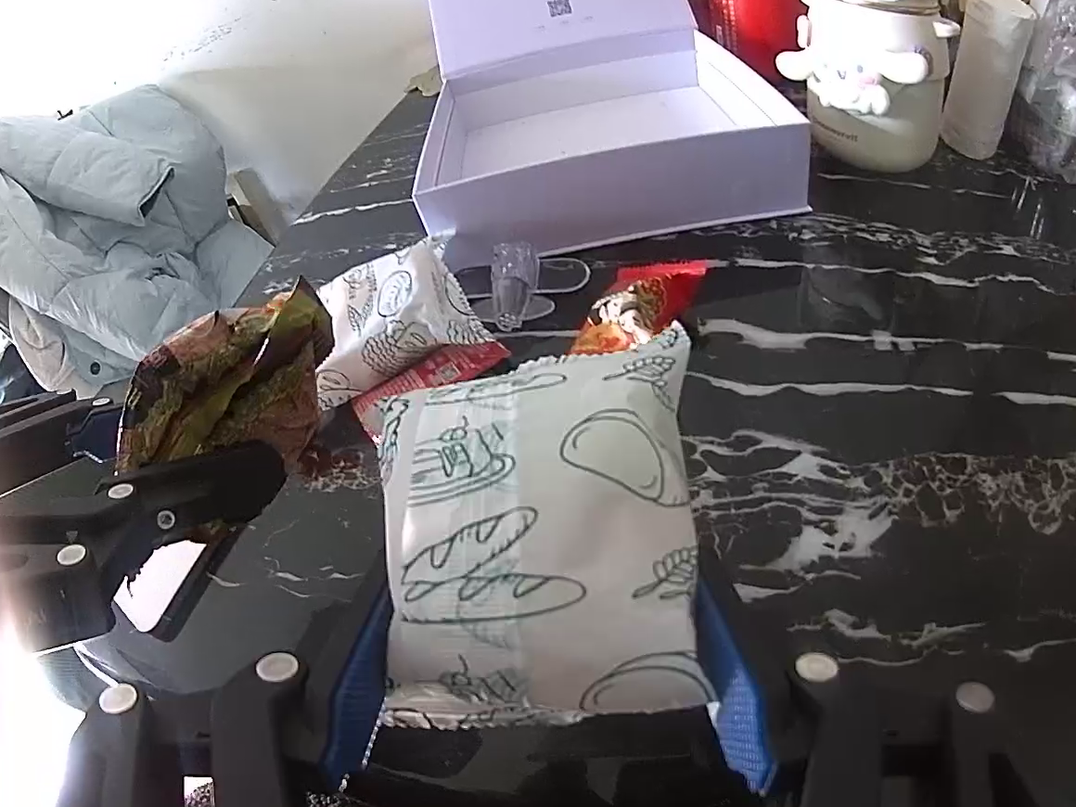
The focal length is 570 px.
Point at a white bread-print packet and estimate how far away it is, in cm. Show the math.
Location: (541, 534)
Edge pixels: (386, 538), (693, 517)
Size in the image = sqrt((693 - 386)^2 + (538 - 517)^2) = 308 px
True size: about 5.7 cm
Distance = focal length * true size / size in the image = 570 * 5.7 / 308 = 10.5 cm
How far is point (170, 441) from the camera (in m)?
0.132
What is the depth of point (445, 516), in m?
0.102
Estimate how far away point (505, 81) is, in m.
0.431
